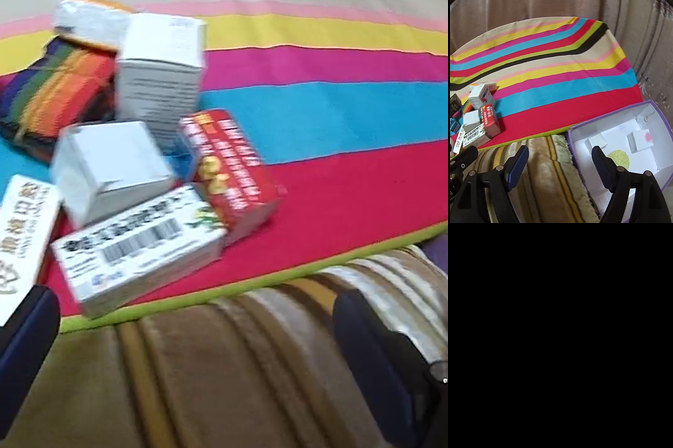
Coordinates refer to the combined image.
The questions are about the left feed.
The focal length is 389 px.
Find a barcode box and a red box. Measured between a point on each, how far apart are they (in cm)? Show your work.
Barcode box: at (139, 254), depth: about 17.0 cm
Red box: at (233, 176), depth: about 18.4 cm
Gap in the image plane: about 5.6 cm
Depth gap = 18.4 - 17.0 = 1.4 cm
Straight-line distance = sqrt(gap in the image plane^2 + depth gap^2) = sqrt(5.6^2 + 1.4^2) = 5.8 cm
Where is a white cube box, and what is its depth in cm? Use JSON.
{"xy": [111, 170], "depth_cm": 17.5}
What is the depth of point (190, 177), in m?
0.200
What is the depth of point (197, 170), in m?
0.193
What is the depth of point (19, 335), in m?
0.084
